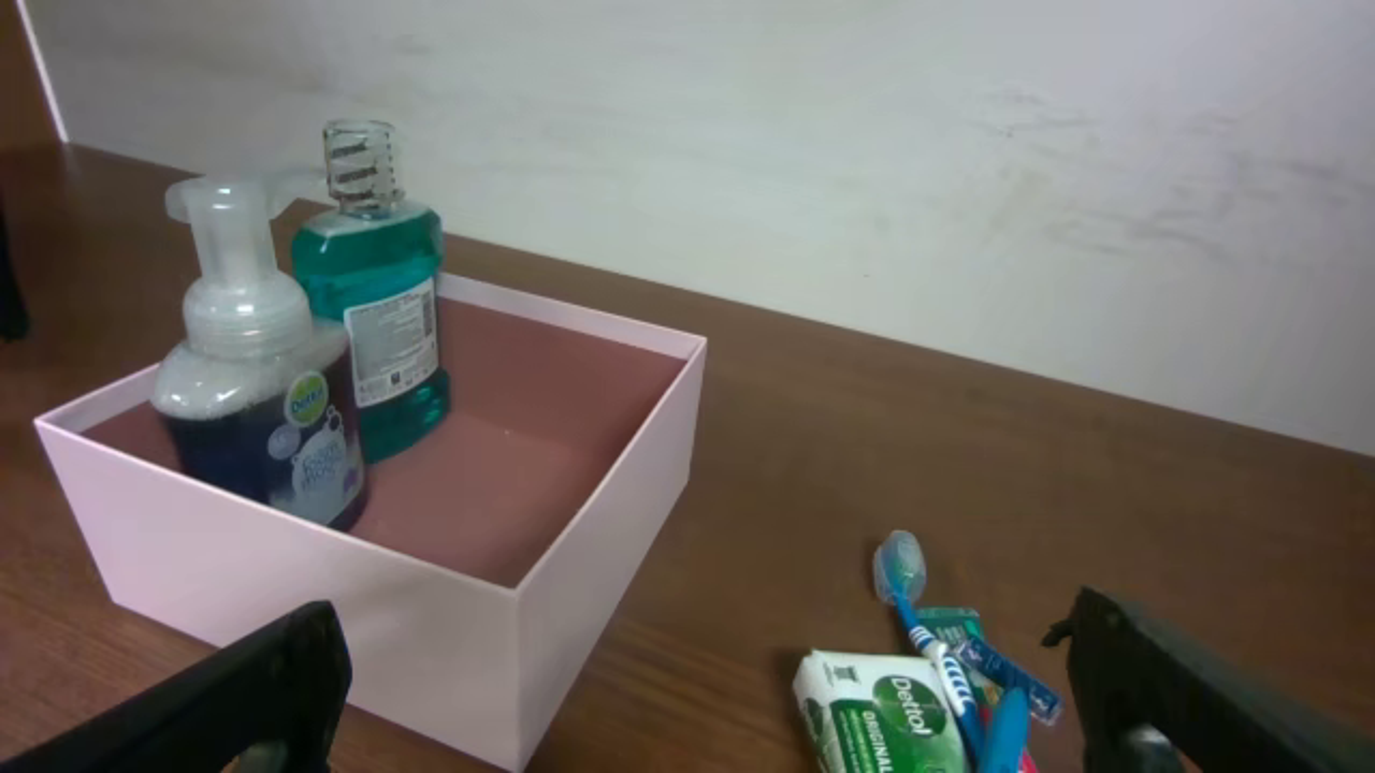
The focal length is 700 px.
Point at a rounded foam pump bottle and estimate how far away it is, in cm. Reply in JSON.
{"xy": [254, 376], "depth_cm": 26.1}
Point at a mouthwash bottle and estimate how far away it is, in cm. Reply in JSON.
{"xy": [370, 245], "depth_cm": 32.5}
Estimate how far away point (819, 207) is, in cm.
58.1
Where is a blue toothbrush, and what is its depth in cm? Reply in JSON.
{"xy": [899, 565], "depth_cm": 32.9}
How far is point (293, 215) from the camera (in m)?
0.709
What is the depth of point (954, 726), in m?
0.244
